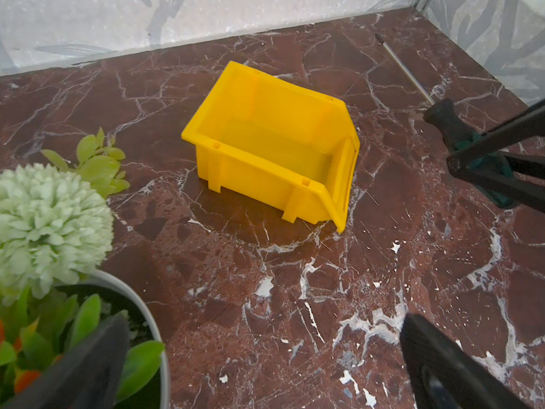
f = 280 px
Q1. The screwdriver, left or right of the fingertips, and how much?
Options: 13.9 cm to the left | 13.9 cm to the right
A1. 13.9 cm to the right

Q2. Tell me whether the jaws would still fall short of the bin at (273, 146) once pushed 10 cm along their axis.
Options: Yes | No
A2. Yes

Q3. Would you need to slide right to line up with the bin?
Options: Yes | No
A3. Yes

Q4. what is distance of the screwdriver to the camera
Options: 35.4 cm | 21.6 cm
A4. 21.6 cm

